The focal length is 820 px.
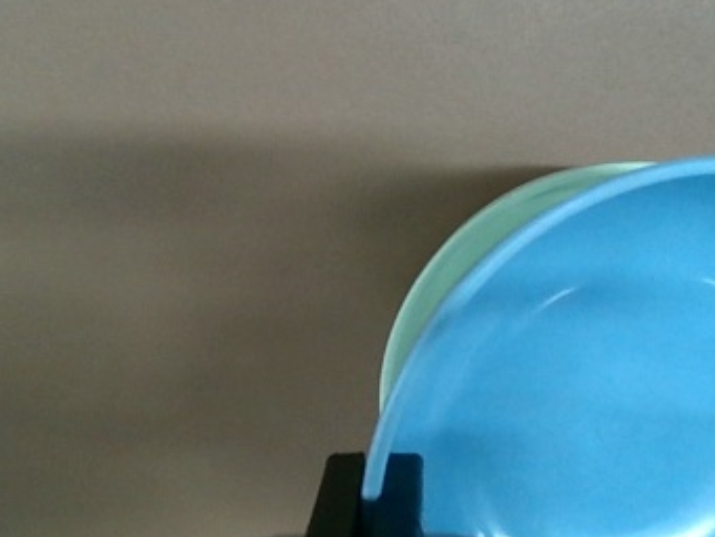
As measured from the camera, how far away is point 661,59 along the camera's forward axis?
243mm

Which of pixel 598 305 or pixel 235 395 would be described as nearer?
pixel 598 305

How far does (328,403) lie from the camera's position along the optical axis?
0.936 feet

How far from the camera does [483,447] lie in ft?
0.596

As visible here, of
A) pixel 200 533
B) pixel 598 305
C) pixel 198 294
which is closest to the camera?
pixel 598 305

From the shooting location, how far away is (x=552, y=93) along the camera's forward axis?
0.249 metres

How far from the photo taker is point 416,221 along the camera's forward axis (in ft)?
0.866

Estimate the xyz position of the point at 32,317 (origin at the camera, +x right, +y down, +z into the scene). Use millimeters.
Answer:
(-107, 16, 282)

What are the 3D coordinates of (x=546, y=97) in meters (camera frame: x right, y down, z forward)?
(0.060, -0.054, 0.249)

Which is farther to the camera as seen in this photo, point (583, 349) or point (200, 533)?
point (200, 533)

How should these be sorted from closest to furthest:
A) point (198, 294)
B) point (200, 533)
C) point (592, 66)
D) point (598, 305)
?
1. point (598, 305)
2. point (592, 66)
3. point (198, 294)
4. point (200, 533)

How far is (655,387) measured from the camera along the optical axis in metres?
0.179

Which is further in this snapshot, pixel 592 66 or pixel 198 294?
pixel 198 294

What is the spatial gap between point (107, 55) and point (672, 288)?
181mm

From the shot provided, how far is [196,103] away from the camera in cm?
25.7

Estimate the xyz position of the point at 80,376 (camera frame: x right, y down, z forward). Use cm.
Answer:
(-9.3, 3.6, 28.7)

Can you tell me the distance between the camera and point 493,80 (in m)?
0.249

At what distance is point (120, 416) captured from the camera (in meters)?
0.291

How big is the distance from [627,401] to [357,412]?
122 mm

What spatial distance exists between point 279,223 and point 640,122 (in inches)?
4.74

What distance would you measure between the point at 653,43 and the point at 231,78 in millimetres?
132

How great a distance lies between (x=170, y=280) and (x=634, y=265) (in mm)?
160
